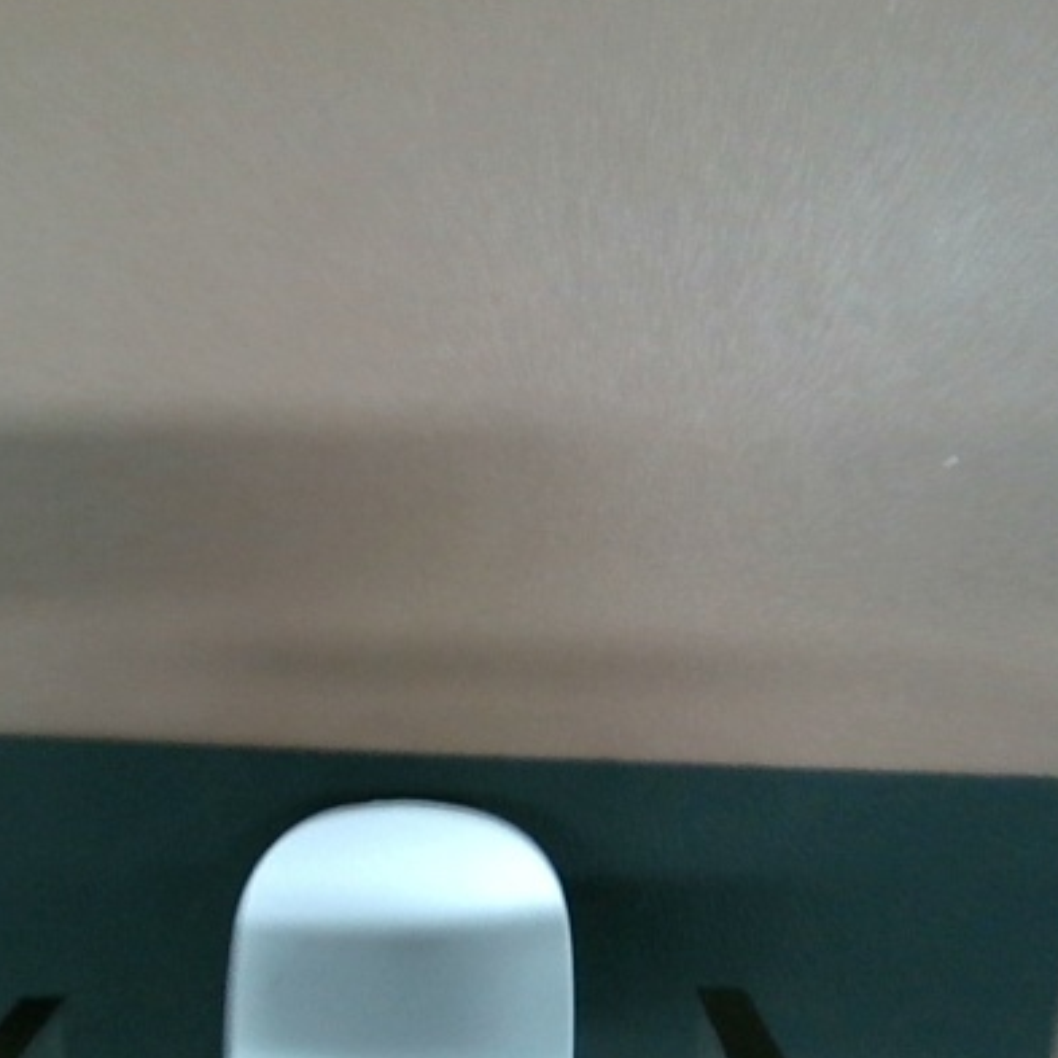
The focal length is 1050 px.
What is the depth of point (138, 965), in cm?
19.7
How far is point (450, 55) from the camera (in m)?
0.161
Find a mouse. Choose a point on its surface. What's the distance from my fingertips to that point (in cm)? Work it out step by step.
Where the fingertips would meet: pixel (389, 1012), depth ≈ 16.4 cm
Mouse: pixel (394, 1010), depth ≈ 17.8 cm
Forward = object depth - fingertip depth = 17.8 - 16.4 = 1.4 cm
Right of the fingertips ≈ 0.0 cm
Down from the fingertips ≈ 0.5 cm
Distance = √(forward² + right² + down²) = √(1.4² + 0.0² + 0.5²) = 1.5 cm
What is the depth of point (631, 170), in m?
0.165
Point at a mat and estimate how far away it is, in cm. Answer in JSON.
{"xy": [878, 878], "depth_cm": 19.2}
